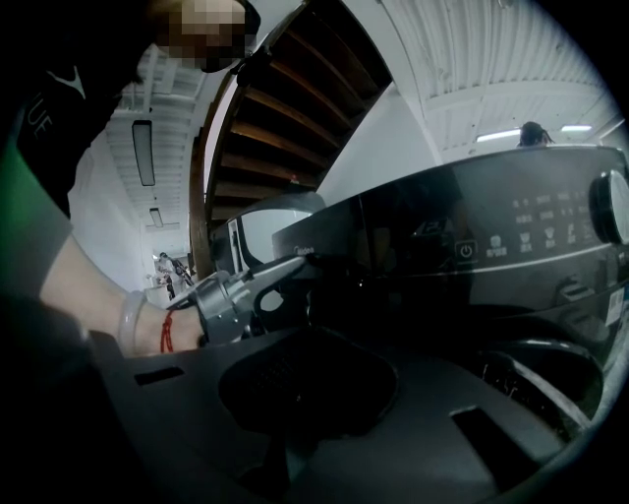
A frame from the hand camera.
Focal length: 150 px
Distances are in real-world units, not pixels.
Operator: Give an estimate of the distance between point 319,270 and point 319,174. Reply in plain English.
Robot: A string stretched from point 319,270 to point 319,174 would measure 196.5 centimetres.
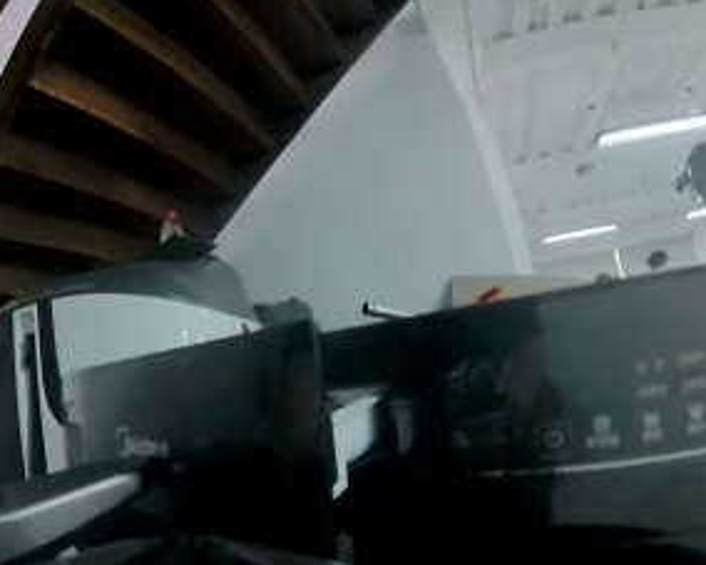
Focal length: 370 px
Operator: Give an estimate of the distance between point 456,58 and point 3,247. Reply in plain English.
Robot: A string stretched from point 456,58 to point 3,247 would measure 258.4 centimetres.
